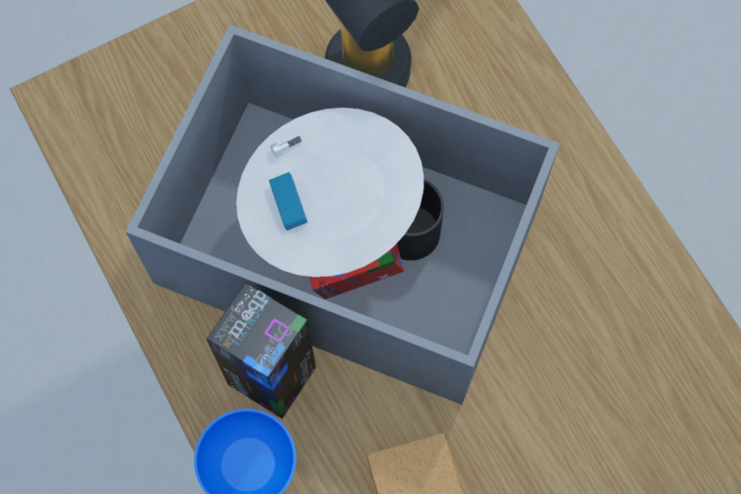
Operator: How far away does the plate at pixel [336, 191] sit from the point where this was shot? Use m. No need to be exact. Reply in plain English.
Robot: The plate at pixel [336, 191] sits about 1.3 m away.
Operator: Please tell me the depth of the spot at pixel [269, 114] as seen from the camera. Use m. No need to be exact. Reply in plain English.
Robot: It's about 1.5 m away.
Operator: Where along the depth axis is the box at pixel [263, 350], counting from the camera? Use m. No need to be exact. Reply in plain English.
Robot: About 1.2 m.
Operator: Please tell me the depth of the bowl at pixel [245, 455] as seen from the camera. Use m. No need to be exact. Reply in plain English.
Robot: Around 1.4 m.
